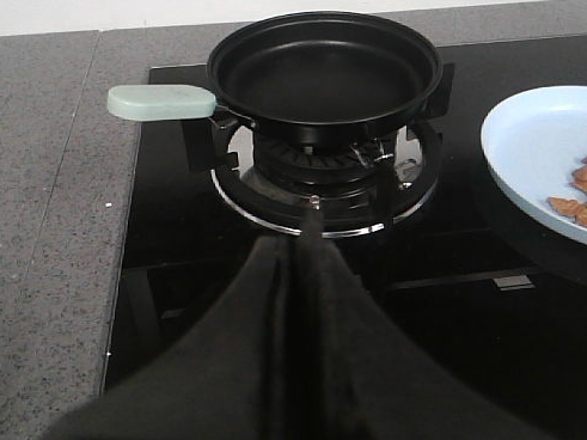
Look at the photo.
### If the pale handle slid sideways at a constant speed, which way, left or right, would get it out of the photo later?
right

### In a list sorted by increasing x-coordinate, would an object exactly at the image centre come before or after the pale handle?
after

